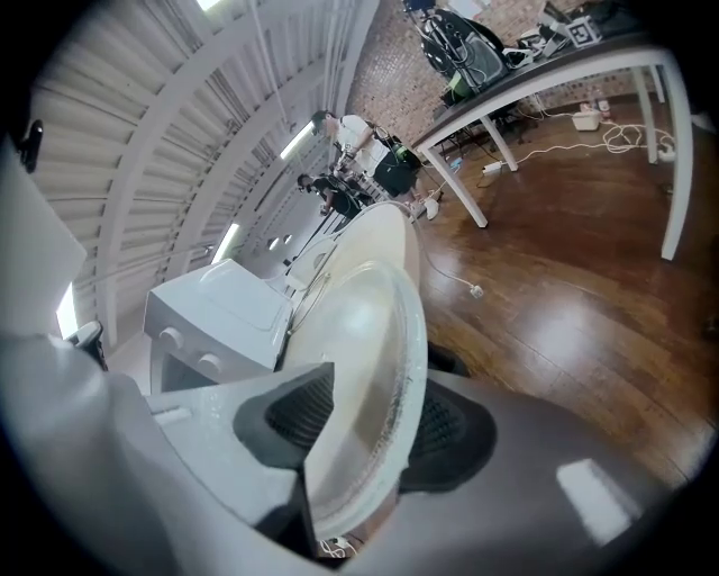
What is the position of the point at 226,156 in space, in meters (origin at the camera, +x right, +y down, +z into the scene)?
(-1.893, -1.727, 1.592)

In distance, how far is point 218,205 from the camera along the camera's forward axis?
231.4 centimetres

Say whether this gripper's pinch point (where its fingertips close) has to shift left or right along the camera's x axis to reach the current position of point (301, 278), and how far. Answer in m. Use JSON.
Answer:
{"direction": "left", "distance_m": 0.176}

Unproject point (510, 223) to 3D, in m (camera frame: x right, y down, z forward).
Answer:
(0.806, -0.331, 0.733)

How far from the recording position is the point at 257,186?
3.076 meters

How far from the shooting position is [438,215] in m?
1.425

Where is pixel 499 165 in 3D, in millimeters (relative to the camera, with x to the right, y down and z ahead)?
(1097, -955, 988)

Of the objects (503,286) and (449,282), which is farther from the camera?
(449,282)

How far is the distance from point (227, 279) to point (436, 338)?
0.843m

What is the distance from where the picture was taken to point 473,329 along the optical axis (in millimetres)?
642

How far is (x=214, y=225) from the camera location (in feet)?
8.376

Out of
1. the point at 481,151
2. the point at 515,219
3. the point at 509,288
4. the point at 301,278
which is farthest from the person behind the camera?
the point at 481,151

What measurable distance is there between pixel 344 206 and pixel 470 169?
5.201ft

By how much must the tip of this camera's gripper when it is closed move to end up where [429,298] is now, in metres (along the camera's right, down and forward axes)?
(0.396, 0.040, 0.864)

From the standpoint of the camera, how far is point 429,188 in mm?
1996

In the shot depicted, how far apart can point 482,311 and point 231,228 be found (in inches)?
138.76

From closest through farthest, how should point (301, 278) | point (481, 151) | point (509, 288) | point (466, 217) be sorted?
point (301, 278), point (509, 288), point (466, 217), point (481, 151)

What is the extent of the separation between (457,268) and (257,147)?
3561 mm

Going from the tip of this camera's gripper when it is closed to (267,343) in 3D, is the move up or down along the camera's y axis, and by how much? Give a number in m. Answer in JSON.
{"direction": "down", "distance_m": 0.044}

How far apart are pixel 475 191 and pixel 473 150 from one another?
42.08 inches

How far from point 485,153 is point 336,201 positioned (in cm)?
187.4

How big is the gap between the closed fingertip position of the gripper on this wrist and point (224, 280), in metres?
0.327

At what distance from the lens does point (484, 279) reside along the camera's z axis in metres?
0.724

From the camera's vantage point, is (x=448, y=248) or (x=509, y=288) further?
(x=448, y=248)

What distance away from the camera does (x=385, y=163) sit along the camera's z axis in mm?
1278

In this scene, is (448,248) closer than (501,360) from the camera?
No

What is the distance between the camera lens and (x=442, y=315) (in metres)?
0.825
